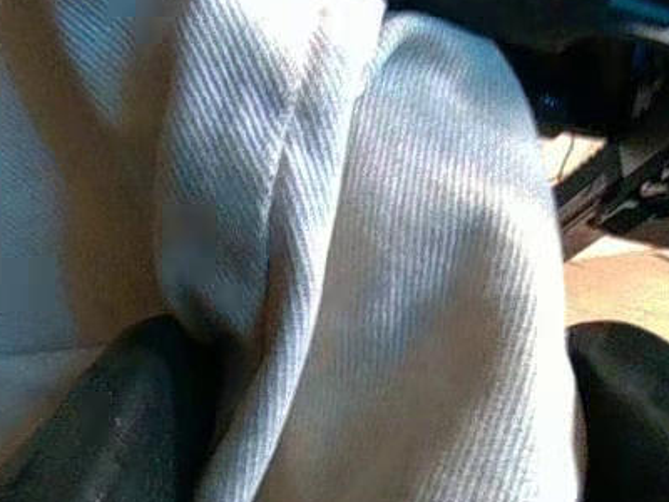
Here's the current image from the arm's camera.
Depth reading at pixel <276, 86>? Use cm. Round it. About 7 cm.
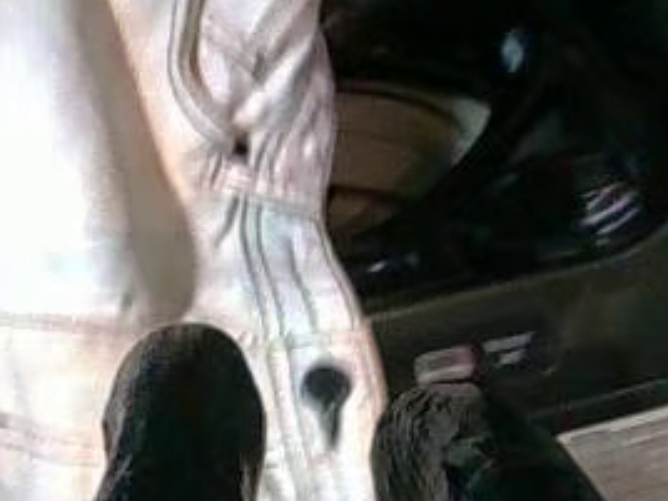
Depth reading at pixel <410, 362>? Use cm. Round it. About 33 cm.
